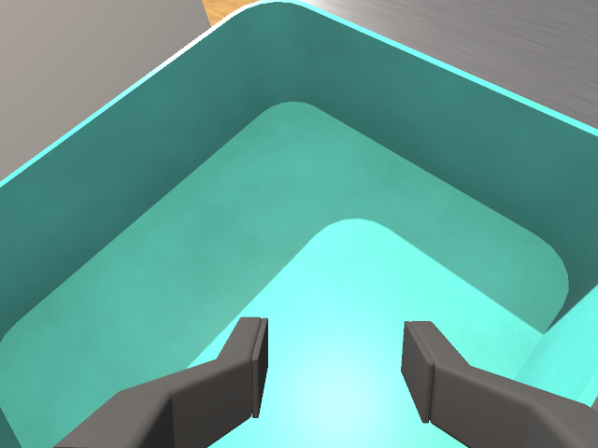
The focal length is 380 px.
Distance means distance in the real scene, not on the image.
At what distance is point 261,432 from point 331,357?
0.04 metres

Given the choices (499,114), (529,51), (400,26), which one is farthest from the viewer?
(400,26)

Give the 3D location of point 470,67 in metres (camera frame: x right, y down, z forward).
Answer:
(0.118, -0.107, 0.260)

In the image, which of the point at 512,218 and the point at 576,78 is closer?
the point at 512,218

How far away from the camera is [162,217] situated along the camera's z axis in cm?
23.0

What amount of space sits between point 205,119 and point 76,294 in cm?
12.4

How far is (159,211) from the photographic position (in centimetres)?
23.3

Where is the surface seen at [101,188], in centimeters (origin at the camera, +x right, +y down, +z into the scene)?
(-10.4, -1.9, 20.0)

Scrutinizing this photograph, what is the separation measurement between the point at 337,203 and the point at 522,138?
96 millimetres

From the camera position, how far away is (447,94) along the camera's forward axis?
171mm

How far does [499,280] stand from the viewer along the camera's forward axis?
0.611ft

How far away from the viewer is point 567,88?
24.1 centimetres

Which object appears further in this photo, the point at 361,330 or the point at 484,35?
the point at 484,35

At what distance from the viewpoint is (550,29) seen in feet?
0.88

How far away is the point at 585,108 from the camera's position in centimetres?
23.2

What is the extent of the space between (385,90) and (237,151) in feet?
0.33

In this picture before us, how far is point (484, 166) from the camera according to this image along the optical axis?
0.19 meters
